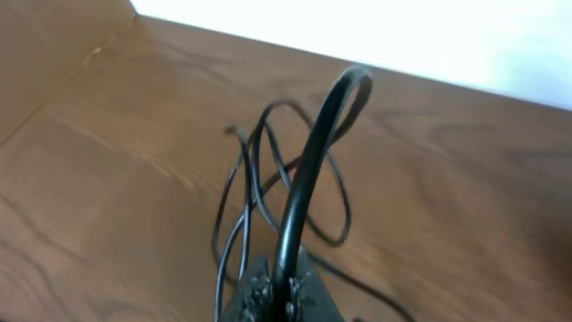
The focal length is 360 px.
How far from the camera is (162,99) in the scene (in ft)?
2.394

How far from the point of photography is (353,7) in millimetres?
573

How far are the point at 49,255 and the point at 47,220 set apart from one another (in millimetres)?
71

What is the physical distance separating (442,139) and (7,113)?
870 mm

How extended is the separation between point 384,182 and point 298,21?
0.340 m

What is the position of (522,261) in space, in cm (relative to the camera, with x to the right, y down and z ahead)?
(28.0, 11.9, 43.7)

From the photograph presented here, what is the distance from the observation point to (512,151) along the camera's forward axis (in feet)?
1.675

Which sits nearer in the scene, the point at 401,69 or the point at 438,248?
the point at 438,248

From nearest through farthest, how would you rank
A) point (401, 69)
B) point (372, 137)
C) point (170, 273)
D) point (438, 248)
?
point (438, 248) → point (170, 273) → point (372, 137) → point (401, 69)

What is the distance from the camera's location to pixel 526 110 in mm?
538

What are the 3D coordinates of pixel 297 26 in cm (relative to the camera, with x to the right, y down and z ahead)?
(2.0, -25.4, 67.2)

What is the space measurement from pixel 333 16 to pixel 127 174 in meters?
0.458

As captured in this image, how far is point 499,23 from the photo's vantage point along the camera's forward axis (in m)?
0.478

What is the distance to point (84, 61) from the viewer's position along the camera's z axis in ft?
2.803

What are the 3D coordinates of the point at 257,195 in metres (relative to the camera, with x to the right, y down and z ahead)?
(-0.045, 0.052, 0.552)

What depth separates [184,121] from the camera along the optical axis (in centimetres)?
68.0

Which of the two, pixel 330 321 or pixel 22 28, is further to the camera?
pixel 22 28

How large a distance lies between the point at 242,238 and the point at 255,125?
0.208 metres

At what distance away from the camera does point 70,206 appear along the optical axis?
63.1 centimetres

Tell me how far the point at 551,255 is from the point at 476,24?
1.007ft

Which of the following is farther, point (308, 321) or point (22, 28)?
point (22, 28)

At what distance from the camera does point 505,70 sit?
529 millimetres

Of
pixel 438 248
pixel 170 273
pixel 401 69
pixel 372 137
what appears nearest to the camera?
pixel 438 248
